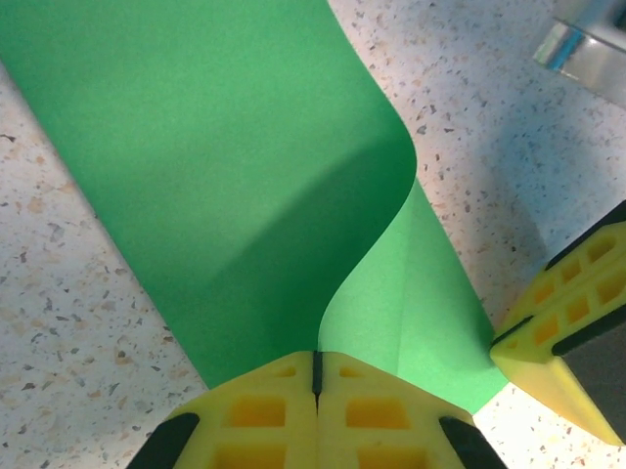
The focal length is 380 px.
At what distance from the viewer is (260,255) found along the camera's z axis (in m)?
0.120

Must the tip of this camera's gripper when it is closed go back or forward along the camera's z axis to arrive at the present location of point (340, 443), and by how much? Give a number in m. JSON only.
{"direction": "back", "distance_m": 0.037}

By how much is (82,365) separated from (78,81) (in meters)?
0.079

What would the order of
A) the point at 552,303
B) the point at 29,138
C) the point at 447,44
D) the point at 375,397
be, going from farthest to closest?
the point at 447,44, the point at 552,303, the point at 29,138, the point at 375,397

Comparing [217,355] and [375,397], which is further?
[217,355]

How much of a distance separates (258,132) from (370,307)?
68mm

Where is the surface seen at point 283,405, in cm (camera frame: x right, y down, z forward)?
(-0.5, 3.1, 6.9)

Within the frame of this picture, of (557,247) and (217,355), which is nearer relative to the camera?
(217,355)

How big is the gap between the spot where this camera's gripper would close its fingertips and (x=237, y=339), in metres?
0.034

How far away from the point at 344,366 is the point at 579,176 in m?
0.149

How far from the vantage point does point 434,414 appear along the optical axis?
63 mm

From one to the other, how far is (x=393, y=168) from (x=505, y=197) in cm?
5.2

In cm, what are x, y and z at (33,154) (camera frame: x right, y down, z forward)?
(-7.6, -2.2, 10.2)

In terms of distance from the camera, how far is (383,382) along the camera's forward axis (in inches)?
2.90

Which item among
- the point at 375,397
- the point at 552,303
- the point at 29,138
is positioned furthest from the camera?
the point at 552,303

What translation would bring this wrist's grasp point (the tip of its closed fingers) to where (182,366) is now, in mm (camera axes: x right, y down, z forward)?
(-40, 5, 19)

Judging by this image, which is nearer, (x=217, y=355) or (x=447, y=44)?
(x=217, y=355)

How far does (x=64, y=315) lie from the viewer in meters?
0.103

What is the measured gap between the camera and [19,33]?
10.1 cm

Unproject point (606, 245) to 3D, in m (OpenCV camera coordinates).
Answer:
(0.094, 0.004, 0.120)

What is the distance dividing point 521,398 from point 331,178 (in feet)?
0.386

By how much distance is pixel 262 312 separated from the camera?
0.394 feet

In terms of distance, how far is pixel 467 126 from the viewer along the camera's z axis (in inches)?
5.81

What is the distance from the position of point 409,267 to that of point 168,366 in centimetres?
8.5

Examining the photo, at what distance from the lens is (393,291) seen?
0.431 ft

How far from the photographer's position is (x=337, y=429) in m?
0.059

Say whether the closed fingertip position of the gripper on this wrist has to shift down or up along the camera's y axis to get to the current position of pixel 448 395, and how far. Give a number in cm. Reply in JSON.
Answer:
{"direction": "down", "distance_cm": 2.6}
